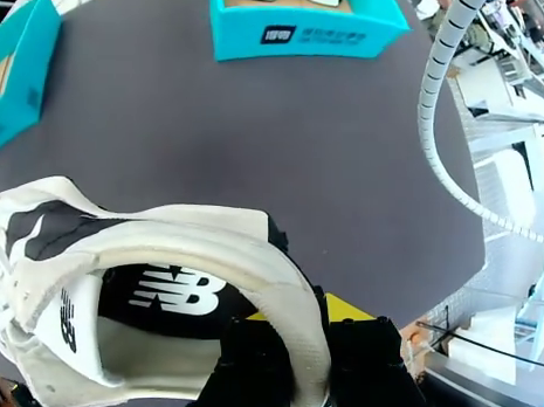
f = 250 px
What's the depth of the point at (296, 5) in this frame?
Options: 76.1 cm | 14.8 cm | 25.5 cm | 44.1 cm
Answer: 44.1 cm
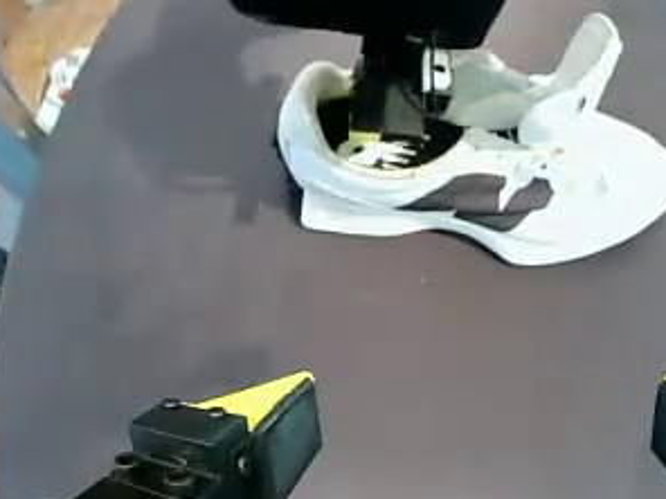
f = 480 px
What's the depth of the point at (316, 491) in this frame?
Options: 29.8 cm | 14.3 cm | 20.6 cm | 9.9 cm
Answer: 29.8 cm
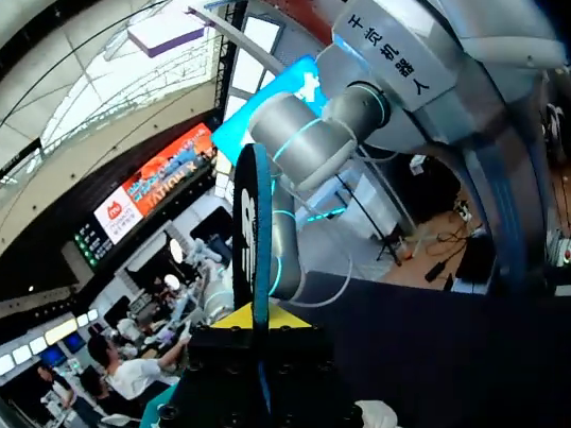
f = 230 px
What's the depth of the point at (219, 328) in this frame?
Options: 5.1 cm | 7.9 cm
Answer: 7.9 cm
